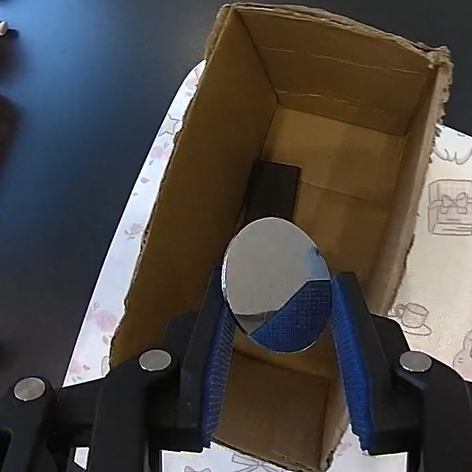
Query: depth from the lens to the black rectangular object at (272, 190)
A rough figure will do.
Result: 11in
